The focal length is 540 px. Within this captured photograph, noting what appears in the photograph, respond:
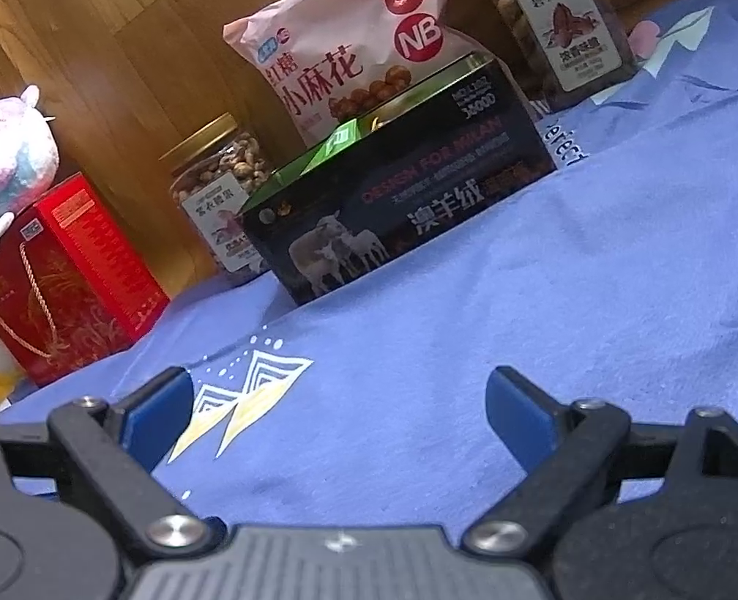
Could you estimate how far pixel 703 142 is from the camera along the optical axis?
23.9 cm

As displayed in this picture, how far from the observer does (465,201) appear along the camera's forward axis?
1.117ft

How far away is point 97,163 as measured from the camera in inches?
23.33

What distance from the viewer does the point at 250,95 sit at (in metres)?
0.54

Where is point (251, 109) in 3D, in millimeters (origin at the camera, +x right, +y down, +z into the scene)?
(-125, -202, 547)

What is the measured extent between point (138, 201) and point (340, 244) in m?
0.38

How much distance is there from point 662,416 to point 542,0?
0.35 meters

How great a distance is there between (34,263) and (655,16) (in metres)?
0.70

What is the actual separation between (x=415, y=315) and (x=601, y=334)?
11.1cm

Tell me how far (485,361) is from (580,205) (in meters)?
0.10

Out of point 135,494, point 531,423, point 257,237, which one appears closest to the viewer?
point 135,494

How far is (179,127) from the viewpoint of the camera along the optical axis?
0.56 metres

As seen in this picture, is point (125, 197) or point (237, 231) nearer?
point (237, 231)

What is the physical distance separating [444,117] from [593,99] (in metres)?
0.15

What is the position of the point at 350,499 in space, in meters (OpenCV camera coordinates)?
(-0.007, 0.079, 0.206)

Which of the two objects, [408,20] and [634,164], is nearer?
[634,164]

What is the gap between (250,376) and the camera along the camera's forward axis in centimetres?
34.1

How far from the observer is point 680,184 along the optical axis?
228mm

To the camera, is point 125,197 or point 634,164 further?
point 125,197

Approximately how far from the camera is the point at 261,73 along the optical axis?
1.617ft

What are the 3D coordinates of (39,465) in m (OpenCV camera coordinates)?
(-0.056, 0.030, 0.079)

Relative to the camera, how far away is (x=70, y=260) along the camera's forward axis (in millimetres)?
515

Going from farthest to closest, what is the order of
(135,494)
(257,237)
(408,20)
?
1. (408,20)
2. (257,237)
3. (135,494)
